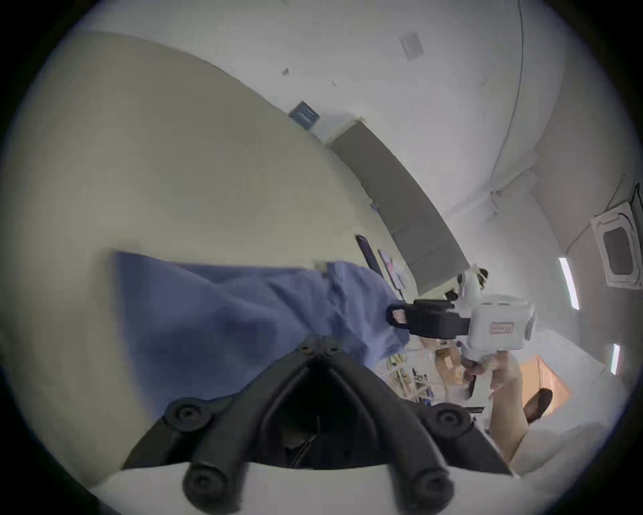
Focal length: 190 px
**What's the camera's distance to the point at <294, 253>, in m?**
roughly 0.275 m

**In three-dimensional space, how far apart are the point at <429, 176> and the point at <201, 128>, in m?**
roughly 2.558 m

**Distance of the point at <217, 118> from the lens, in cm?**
roughly 26.7 cm

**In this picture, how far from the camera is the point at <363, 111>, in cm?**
roughly 106.3 cm

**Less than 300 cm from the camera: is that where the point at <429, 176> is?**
yep

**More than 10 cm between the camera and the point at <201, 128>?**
yep

